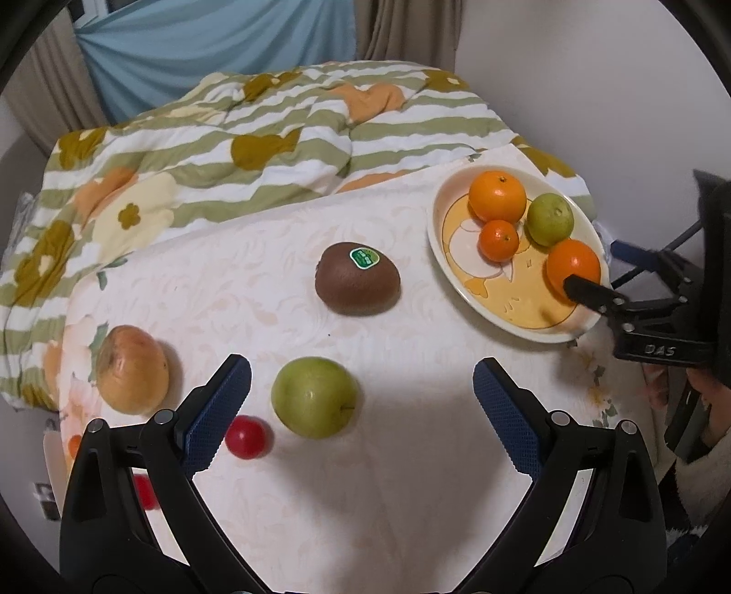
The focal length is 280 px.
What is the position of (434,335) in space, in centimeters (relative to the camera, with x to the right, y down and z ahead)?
(5.5, 4.4, 21.3)

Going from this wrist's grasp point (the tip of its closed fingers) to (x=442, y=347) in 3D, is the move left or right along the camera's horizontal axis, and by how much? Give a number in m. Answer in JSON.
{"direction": "right", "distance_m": 0.061}

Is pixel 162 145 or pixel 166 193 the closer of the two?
pixel 166 193

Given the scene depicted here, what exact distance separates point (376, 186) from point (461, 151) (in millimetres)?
332

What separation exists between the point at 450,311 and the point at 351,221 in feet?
0.407

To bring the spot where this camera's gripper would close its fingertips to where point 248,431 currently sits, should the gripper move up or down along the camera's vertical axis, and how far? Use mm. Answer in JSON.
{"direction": "down", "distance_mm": 66}

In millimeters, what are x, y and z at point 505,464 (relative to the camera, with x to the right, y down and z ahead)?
(108, 141, 161)

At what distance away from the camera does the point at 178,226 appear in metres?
0.498

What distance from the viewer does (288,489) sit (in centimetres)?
15.6

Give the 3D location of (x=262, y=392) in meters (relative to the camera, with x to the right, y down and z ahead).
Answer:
(-0.077, 0.085, 0.191)

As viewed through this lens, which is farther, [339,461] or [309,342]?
[309,342]

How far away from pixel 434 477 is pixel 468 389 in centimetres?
7.2

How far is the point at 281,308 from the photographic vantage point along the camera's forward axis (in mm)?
224

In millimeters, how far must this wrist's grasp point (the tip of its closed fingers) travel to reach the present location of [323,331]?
90

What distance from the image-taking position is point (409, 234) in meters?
0.259

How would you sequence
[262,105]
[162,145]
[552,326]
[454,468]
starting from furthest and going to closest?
1. [262,105]
2. [162,145]
3. [552,326]
4. [454,468]

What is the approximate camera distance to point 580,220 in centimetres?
23.8

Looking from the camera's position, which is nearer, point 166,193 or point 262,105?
point 166,193

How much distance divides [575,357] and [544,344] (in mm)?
40

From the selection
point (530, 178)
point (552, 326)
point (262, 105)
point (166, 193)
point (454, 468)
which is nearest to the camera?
point (454, 468)

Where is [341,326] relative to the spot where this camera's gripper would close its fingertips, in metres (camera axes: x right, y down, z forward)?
(-0.017, 0.002, 0.086)

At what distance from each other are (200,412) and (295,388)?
87 millimetres

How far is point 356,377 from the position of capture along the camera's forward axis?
198mm

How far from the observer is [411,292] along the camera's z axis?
23.1 centimetres

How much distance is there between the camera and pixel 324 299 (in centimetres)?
20.8

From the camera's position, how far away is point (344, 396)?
15.7 centimetres

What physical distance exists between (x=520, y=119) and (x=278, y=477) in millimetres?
1125
